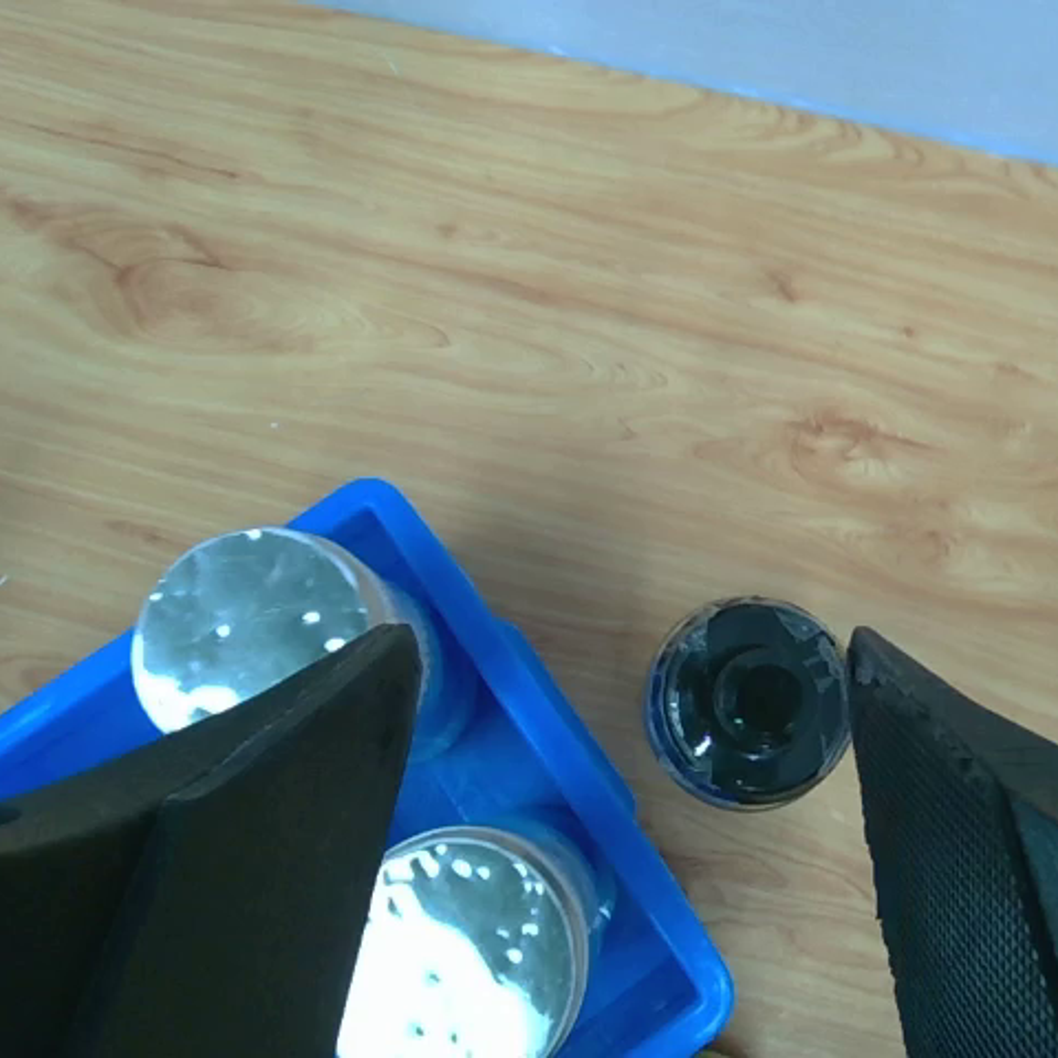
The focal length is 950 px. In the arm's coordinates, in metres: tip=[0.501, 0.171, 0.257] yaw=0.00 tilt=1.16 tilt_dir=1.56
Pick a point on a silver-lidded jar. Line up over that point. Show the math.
Silver-lidded jar: at (267, 596)
Where the gripper would land: (638, 723)
Offset right in the image ≈ -0.087 m
Offset up in the image ≈ 0.024 m
Image right, in the arm's axes = (cos(yaw), sin(yaw)) = (cos(0.00), sin(0.00)) = (1.000, 0.000)
Image up, in the arm's axes = (-sin(yaw), cos(yaw)) = (0.000, 1.000)
Move = offset right * image right + offset up * image up = -0.087 * (1.000, 0.000) + 0.024 * (0.000, 1.000) = (-0.087, 0.024) m
Target = tip + move = (0.501, 0.171) + (-0.087, 0.024) = (0.414, 0.195) m
Length of the move = sqrt((-0.087)^2 + 0.024^2) = 0.090 m
Lined up to begin with (within 0.02 m)? 0.090 >= 0.02, so no
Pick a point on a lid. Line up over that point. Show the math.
Lid: at (748, 695)
Where the gripper would land: (638, 723)
Offset right in the image ≈ 0.029 m
Offset up in the image ≈ 0.004 m
Image right, in the arm's axes = (cos(yaw), sin(yaw)) = (cos(0.00), sin(0.00)) = (1.000, 0.000)
Image up, in the arm's axes = (-sin(yaw), cos(yaw)) = (0.000, 1.000)
Move = offset right * image right + offset up * image up = 0.029 * (1.000, 0.000) + 0.004 * (0.000, 1.000) = (0.029, 0.004) m
Target = tip + move = (0.501, 0.171) + (0.029, 0.004) = (0.530, 0.175) m
Length of the move = sqrt(0.029^2 + 0.004^2) = 0.029 m
Lined up to begin with (within 0.02 m)? 0.029 >= 0.02, so no
